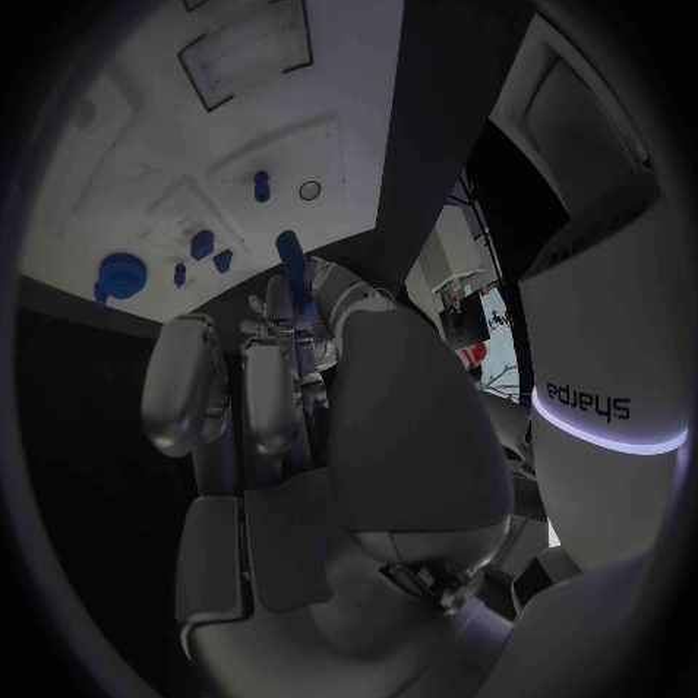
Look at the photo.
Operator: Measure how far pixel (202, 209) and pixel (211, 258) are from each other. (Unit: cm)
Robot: 6.9 cm.
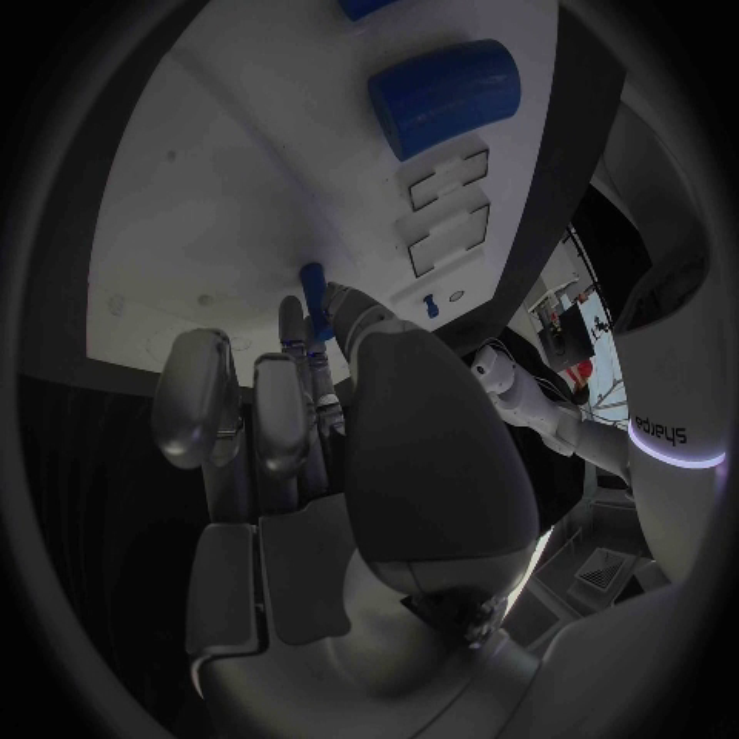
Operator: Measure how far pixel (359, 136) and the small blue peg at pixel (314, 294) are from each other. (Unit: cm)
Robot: 7.8 cm.
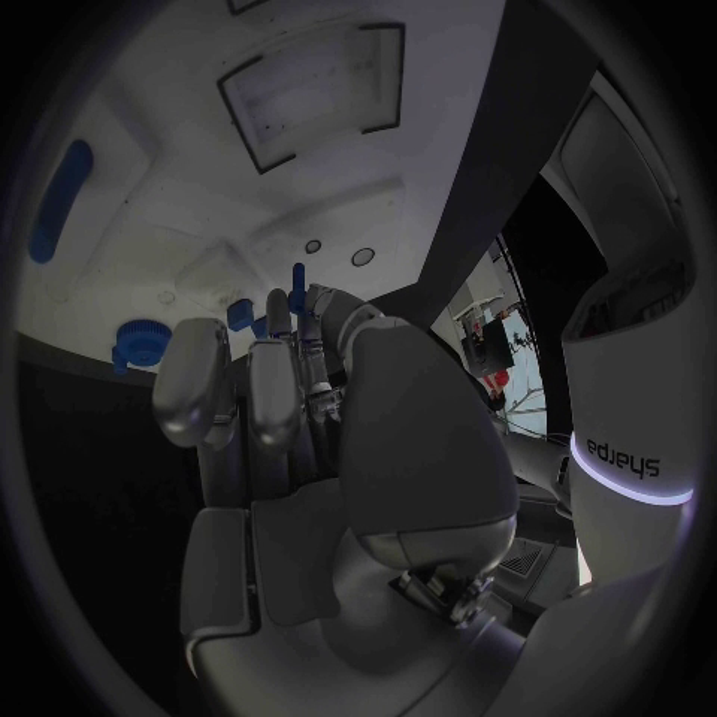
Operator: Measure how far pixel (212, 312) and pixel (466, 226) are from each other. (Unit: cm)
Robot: 27.8 cm.
